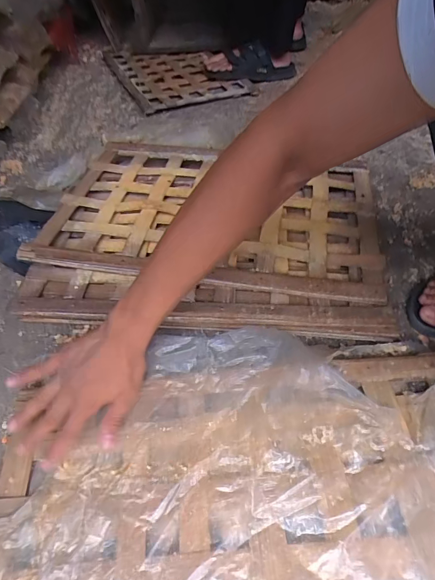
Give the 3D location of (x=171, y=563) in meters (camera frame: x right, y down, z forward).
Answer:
(-0.043, 0.258, 0.341)

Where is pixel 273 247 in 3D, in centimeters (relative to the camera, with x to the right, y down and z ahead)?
(8.6, -6.5, 55.7)

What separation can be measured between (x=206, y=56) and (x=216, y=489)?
1184 mm

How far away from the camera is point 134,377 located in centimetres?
39.7

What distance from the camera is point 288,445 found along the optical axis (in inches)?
15.40

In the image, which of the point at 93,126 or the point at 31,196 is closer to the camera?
the point at 31,196

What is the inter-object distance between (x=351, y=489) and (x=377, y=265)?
305mm

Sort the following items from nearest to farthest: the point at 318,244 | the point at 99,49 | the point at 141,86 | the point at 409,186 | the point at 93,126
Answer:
the point at 318,244 < the point at 409,186 < the point at 93,126 < the point at 141,86 < the point at 99,49

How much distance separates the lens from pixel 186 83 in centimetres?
108.3

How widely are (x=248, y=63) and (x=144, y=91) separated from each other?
310 millimetres

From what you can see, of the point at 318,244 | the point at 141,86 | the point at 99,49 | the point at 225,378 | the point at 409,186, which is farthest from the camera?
the point at 99,49

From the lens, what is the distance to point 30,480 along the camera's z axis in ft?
1.283

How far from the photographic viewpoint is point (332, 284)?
0.507 m

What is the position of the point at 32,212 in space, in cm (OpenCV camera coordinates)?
(-32.5, -13.6, 64.2)

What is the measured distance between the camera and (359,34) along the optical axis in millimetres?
236

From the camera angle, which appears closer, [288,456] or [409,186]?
[288,456]

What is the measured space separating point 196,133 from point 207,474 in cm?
74.8

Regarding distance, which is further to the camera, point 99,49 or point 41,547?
point 99,49

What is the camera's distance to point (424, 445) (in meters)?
0.386

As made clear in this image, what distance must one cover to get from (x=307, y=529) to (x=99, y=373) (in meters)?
0.260

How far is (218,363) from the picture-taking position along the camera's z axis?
0.440 metres

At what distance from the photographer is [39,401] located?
0.396m

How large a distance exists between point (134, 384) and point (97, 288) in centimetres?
19.8
